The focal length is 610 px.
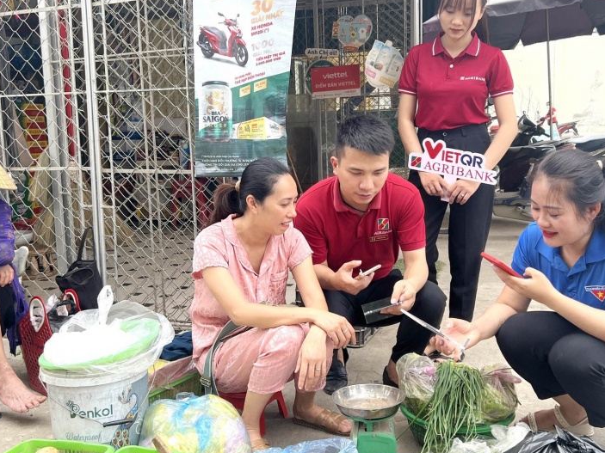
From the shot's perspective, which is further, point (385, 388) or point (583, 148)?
point (583, 148)

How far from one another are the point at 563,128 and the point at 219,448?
8018 mm

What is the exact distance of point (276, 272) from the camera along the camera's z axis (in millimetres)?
2496

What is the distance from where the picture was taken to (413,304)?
2629 mm

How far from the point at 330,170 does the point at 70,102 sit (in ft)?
13.3

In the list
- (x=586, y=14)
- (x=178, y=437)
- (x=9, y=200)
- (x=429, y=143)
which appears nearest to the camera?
(x=178, y=437)

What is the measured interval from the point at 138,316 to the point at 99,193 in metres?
1.08

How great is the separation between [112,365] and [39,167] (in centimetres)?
229

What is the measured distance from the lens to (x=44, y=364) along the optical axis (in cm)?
213

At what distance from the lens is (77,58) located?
12.0ft

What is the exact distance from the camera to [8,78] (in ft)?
14.1

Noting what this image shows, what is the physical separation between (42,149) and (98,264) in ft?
4.84

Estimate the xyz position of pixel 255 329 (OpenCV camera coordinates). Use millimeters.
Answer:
(-181, 396, 2359)

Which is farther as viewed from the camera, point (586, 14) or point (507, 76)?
point (586, 14)

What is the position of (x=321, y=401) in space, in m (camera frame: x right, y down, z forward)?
(0.09, 0.81, 2.82)

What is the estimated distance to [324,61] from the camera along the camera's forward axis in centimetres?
652

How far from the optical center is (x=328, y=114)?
7.14 m

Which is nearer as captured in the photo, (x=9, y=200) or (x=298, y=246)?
(x=298, y=246)

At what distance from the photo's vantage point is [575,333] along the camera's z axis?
208 centimetres

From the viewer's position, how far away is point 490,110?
34.3 ft

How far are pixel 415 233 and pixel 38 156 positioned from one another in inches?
131

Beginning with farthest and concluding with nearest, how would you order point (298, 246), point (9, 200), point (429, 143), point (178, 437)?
point (9, 200), point (429, 143), point (298, 246), point (178, 437)

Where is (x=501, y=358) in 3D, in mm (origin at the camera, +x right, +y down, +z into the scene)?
(1061, 707, 3238)
